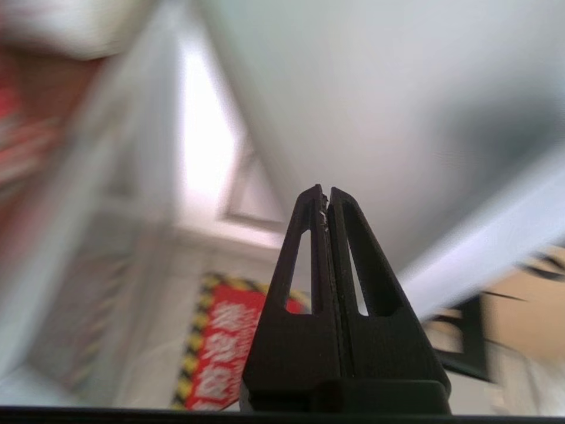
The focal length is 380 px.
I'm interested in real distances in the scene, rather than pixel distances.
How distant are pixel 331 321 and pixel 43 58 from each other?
1.610 ft

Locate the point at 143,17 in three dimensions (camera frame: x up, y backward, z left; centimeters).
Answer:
(28.5, -56.9, 20.3)

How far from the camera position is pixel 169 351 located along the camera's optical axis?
128.9 cm

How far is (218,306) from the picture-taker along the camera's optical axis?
4.632 feet

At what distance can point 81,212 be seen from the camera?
1.397 feet

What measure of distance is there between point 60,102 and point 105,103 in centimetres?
4.8

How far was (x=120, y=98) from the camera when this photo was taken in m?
0.49

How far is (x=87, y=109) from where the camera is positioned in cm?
43.7

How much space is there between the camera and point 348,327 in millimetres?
81

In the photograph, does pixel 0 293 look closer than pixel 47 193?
Yes

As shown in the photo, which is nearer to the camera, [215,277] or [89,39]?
[89,39]

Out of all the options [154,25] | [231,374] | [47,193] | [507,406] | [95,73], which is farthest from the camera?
[507,406]

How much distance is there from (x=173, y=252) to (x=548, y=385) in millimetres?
1801

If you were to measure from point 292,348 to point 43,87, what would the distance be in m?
0.46

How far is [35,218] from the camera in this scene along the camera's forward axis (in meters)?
0.35

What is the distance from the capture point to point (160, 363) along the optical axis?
126.4 centimetres

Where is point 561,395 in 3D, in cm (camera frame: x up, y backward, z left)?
(-85.7, -172.1, -130.2)
